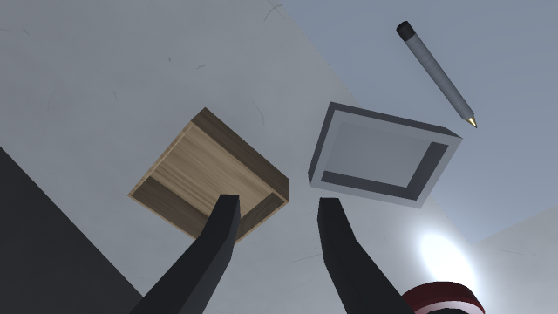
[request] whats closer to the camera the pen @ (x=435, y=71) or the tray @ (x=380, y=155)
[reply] The pen.
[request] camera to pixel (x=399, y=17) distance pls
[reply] 16.0 centimetres.
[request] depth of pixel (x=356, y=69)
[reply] 17.5 centimetres.
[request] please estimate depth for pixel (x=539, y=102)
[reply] 18.1 centimetres.
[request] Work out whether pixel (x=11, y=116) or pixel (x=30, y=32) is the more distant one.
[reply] Pixel (x=11, y=116).
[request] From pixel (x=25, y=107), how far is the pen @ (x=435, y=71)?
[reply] 30.9 centimetres.
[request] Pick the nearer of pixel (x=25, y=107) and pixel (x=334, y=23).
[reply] Pixel (x=334, y=23).
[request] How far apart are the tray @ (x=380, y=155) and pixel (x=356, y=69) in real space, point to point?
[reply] 7.2 centimetres.
